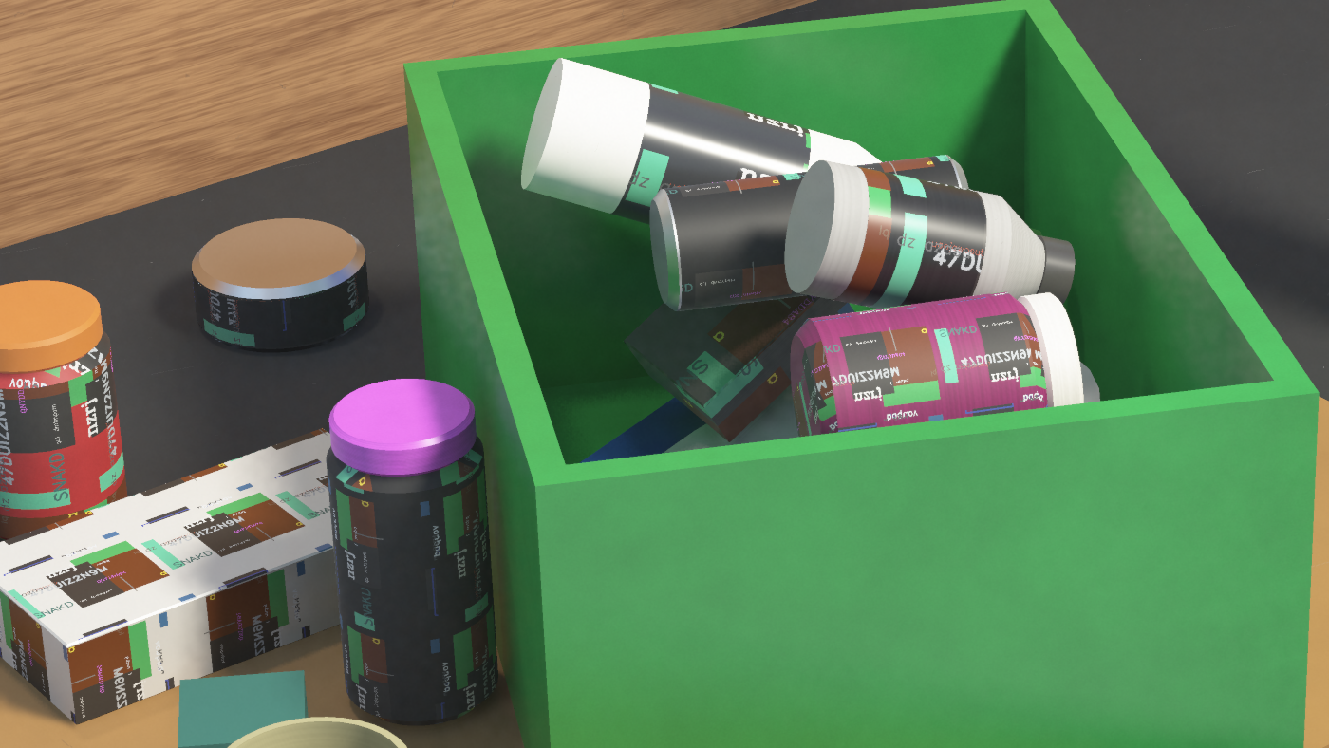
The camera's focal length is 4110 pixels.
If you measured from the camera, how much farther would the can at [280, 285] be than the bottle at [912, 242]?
0.29 metres
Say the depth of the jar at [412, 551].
1.64 metres
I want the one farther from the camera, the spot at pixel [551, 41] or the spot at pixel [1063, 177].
the spot at pixel [551, 41]
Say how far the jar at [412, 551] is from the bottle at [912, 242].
0.24 metres
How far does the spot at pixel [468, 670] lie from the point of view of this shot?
1.68 metres
